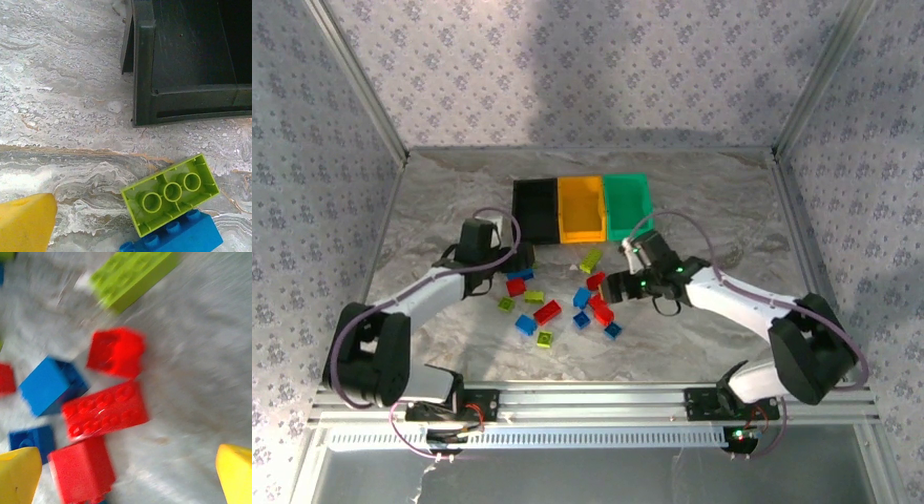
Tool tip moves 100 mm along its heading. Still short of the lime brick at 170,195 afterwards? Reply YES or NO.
NO.
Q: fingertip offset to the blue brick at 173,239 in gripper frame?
10 mm to the right, 44 mm down and 14 mm forward.
